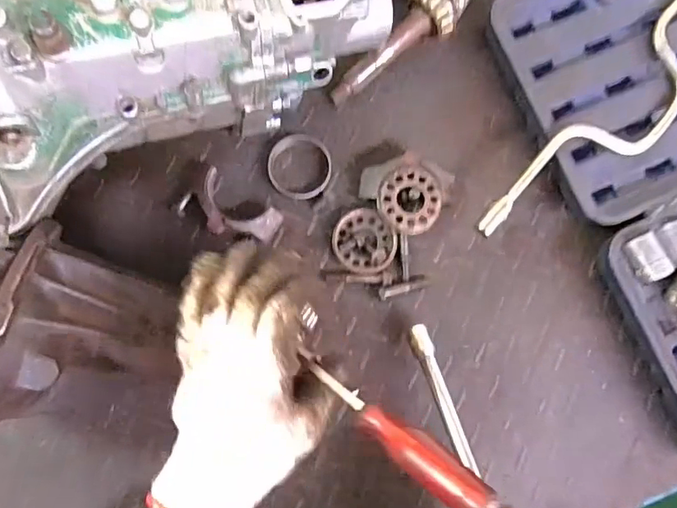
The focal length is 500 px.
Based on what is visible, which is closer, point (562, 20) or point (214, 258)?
point (214, 258)

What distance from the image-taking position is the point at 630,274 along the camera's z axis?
540 mm

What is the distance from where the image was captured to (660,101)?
575 mm

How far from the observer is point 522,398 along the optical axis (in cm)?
55.2

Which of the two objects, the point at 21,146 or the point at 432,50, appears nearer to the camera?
the point at 21,146

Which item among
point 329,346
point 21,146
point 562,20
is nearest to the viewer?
point 21,146

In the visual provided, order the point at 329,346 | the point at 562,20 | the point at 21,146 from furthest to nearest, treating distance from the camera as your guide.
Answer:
the point at 562,20 > the point at 329,346 > the point at 21,146

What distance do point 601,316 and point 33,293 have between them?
554 millimetres

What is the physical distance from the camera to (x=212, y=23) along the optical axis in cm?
37.6

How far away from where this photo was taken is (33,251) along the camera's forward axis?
364 millimetres

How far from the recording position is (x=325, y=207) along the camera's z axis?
541mm

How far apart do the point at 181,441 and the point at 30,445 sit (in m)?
0.25

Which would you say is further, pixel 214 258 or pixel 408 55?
pixel 408 55

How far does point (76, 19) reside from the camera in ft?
1.14

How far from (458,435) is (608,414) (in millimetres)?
198

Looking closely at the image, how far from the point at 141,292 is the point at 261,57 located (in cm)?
22.2

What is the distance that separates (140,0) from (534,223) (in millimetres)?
446

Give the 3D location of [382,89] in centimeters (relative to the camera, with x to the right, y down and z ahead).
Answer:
(4.8, -18.3, 56.4)

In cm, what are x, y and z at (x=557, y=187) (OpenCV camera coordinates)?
(24.3, -7.4, 57.5)

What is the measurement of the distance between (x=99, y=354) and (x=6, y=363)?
70 mm

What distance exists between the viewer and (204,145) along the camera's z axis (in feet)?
1.78

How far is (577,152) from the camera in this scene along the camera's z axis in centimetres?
56.1

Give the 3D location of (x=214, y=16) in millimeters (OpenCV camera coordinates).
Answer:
(-94, -178, 375)
